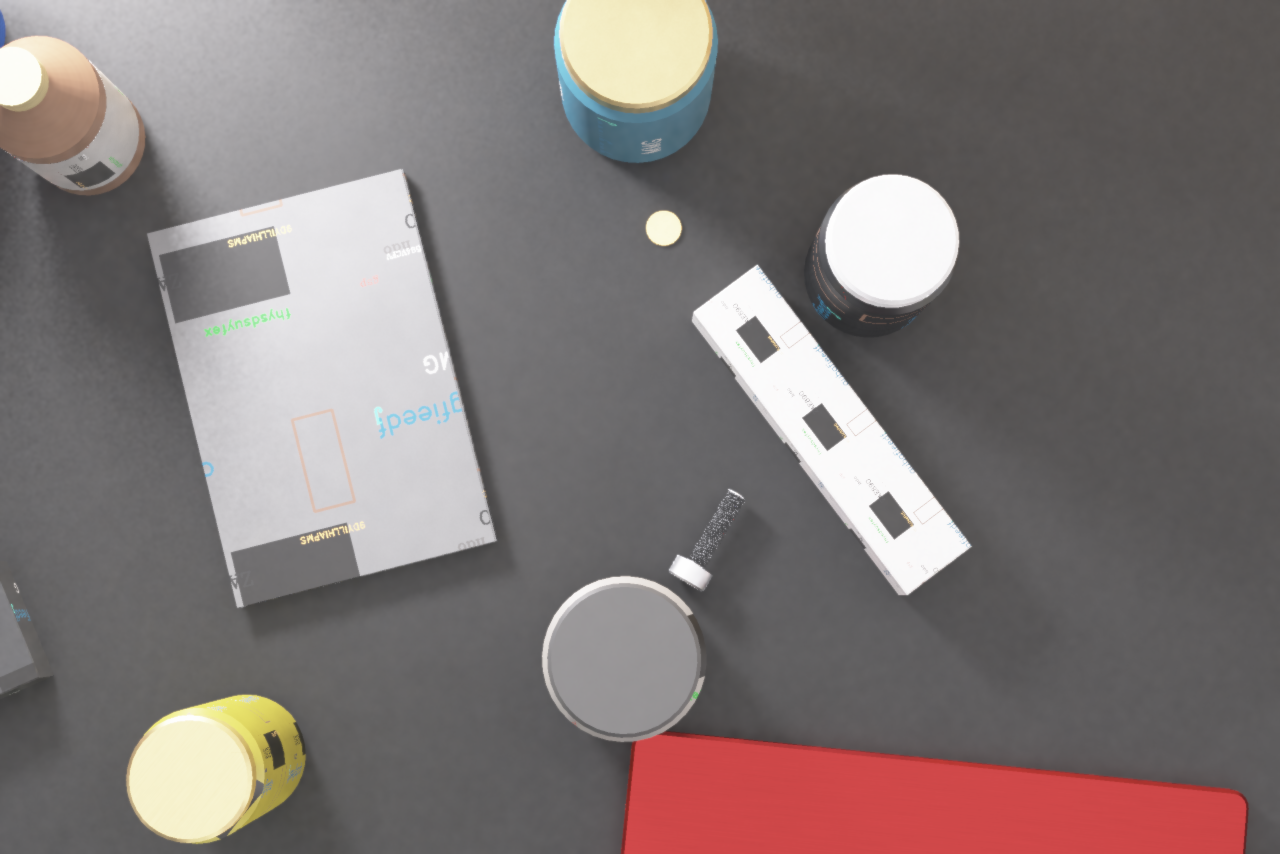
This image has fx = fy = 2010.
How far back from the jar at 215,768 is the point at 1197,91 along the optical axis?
The point at 1197,91 is 180 mm farther back.
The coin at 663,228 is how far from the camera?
Approximately 1148 mm.
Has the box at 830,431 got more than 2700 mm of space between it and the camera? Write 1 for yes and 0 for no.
0
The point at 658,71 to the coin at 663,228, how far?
I'd say 136 mm.
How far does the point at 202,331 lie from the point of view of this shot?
The point at 202,331 sits about 1132 mm away.
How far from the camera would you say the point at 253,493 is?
It's 1125 mm away.
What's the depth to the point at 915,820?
The camera is 1112 mm from the point at 915,820.
